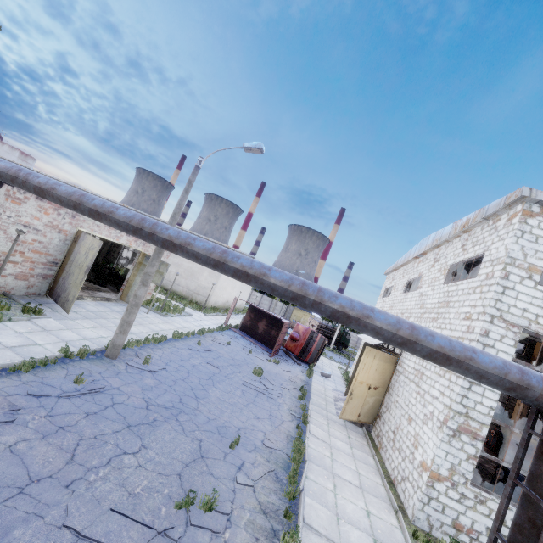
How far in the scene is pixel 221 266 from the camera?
591 centimetres

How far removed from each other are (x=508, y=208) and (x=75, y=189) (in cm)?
1394

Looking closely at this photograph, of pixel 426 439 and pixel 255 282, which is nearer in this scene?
pixel 255 282

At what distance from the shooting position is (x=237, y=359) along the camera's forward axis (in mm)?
17875

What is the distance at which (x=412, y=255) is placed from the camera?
19406 mm

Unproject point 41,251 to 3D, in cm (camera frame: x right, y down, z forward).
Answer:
(-1141, -99, 1345)

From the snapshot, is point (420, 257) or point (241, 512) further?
point (420, 257)

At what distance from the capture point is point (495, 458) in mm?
8359

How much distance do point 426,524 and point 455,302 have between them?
763cm

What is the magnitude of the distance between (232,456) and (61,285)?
12.5 meters

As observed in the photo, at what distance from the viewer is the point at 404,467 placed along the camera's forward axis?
10.0 meters

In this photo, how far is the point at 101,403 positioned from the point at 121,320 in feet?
12.1

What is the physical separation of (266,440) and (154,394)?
4.23 meters

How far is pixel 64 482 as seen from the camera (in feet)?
17.0

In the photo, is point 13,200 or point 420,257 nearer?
point 13,200

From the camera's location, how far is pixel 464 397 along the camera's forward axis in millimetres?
8609

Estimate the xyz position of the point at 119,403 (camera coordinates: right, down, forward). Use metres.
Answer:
(-4.61, 3.99, 8.21)

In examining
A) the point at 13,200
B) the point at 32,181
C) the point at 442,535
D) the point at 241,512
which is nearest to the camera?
the point at 241,512

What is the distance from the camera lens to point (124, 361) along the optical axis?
10961mm

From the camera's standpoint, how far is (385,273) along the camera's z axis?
26.9m

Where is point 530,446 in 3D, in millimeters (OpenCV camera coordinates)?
(19318, 13057, 20234)

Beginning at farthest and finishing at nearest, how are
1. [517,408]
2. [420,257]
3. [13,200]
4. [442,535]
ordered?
[517,408]
[420,257]
[13,200]
[442,535]

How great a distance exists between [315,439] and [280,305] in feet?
174
